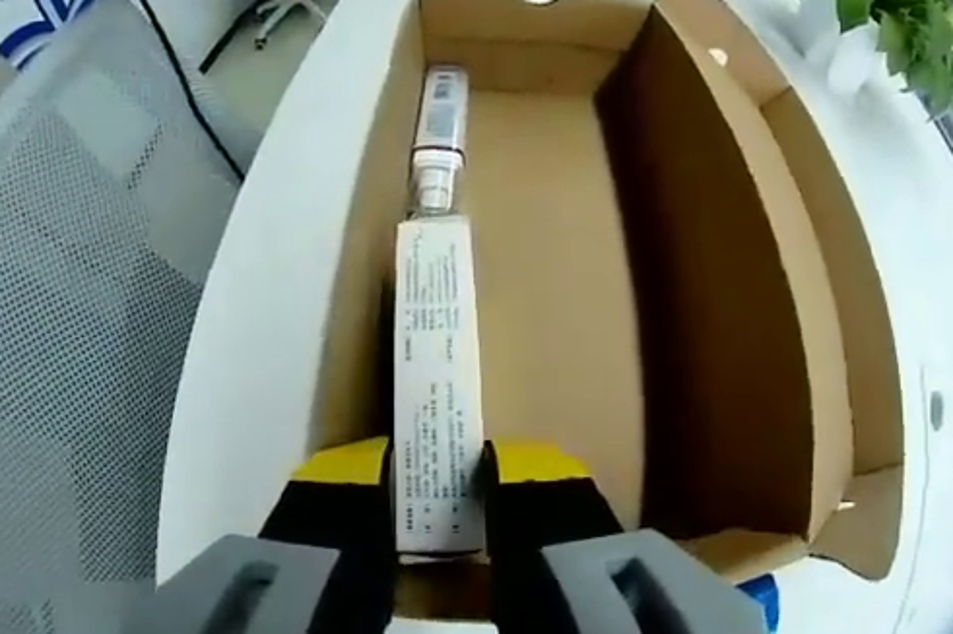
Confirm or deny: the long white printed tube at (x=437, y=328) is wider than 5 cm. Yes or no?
No.
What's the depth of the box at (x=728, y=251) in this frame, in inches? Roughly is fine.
It's roughly 6 in from the lens.
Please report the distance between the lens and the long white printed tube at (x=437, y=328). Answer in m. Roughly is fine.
0.13 m from the camera.
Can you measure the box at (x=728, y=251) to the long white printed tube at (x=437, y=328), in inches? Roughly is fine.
Approximately 5 in.
